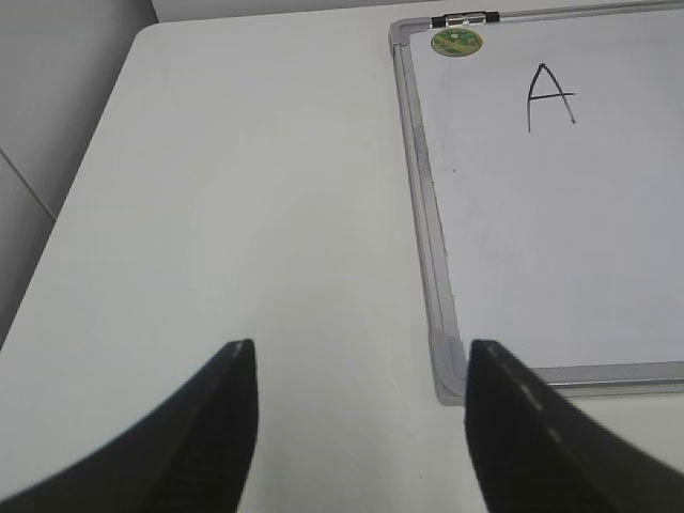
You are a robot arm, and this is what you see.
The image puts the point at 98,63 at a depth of 63 cm.
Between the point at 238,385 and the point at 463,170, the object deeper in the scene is the point at 463,170.
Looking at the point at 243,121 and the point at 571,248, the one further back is the point at 243,121.
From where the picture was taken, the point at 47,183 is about 53 cm away.
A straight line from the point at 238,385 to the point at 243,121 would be 46 cm long.
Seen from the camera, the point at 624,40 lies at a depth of 56 cm.
